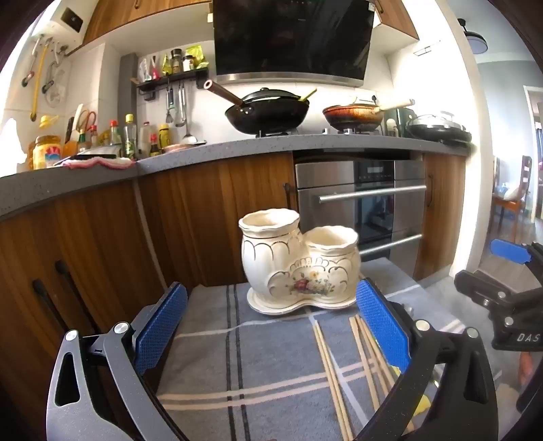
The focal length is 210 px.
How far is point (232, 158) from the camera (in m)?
0.556
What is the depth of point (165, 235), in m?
0.580
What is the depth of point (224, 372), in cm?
20.8
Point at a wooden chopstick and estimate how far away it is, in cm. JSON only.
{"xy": [331, 374], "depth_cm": 19.3}
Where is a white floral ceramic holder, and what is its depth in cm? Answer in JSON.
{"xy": [293, 270], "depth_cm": 27.1}
